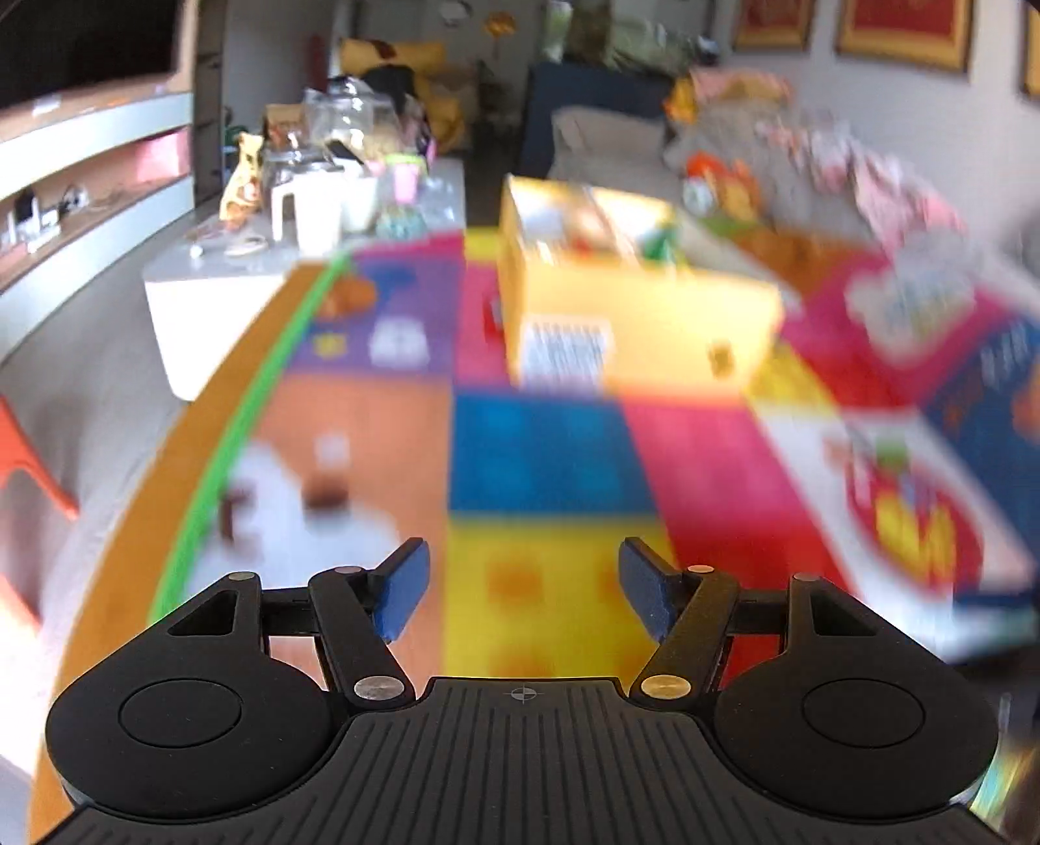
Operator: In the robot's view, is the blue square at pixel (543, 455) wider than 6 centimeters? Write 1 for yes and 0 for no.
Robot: 1
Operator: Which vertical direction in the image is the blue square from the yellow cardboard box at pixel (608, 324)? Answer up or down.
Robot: Down
